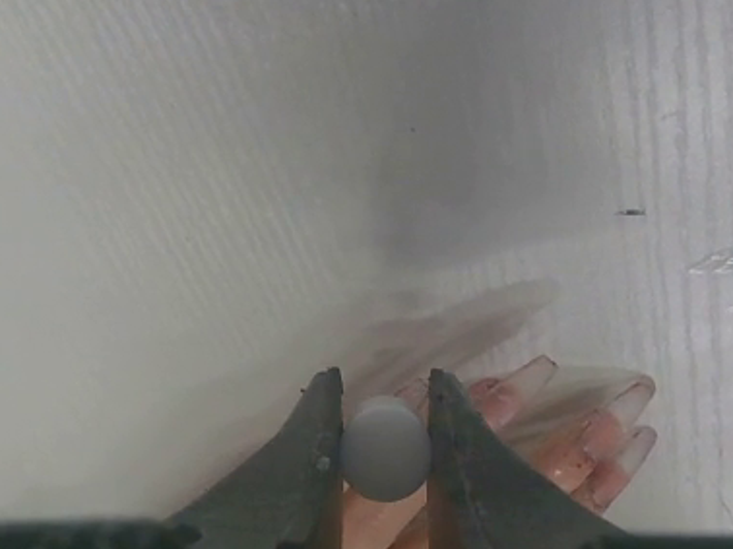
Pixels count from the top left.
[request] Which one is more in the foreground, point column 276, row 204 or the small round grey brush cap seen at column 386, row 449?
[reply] The small round grey brush cap seen at column 386, row 449 sits closer.
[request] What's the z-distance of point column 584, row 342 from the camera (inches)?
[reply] I'd estimate 6.8 in.
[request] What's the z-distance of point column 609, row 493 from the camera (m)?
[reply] 0.184 m from the camera.
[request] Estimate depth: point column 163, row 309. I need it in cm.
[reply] Close to 19.4 cm.
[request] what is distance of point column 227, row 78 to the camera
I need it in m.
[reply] Maybe 0.154 m.
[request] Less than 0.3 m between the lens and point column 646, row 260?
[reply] yes
